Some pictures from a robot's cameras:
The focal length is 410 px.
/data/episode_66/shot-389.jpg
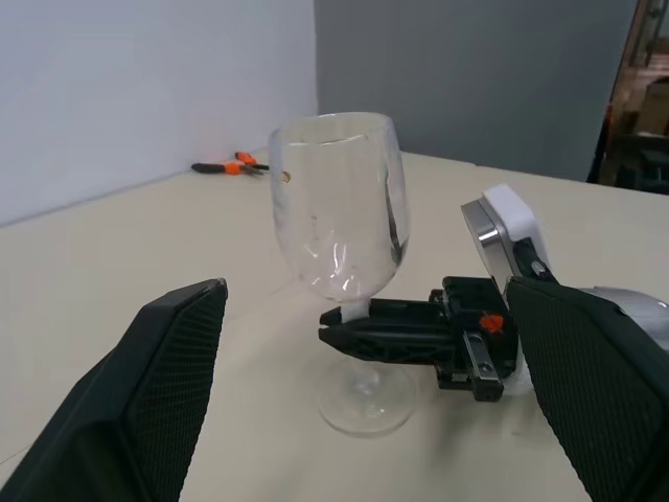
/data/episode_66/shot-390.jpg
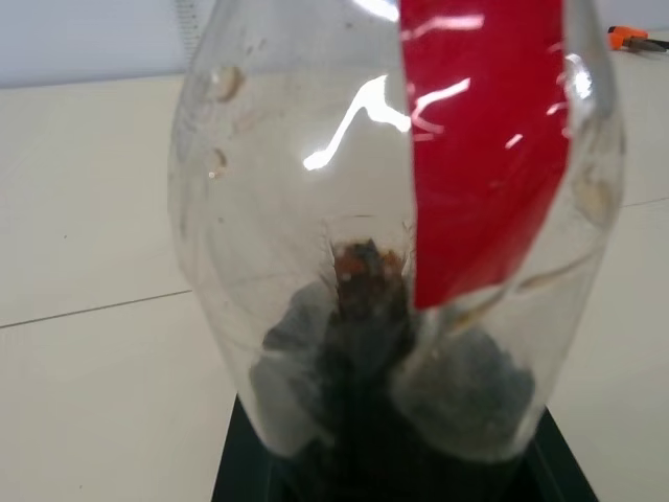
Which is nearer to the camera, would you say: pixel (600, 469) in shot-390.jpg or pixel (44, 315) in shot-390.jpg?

pixel (600, 469) in shot-390.jpg

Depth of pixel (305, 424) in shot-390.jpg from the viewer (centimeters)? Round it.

8 centimetres

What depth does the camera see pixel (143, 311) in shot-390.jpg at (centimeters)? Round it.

19 centimetres

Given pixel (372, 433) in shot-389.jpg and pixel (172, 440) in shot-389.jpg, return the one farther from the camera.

pixel (372, 433) in shot-389.jpg

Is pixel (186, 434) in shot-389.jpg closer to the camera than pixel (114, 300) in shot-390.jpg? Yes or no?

yes

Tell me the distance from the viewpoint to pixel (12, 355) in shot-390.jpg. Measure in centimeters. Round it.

17 centimetres

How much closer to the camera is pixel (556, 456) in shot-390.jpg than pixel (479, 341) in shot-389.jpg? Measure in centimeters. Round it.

15 centimetres

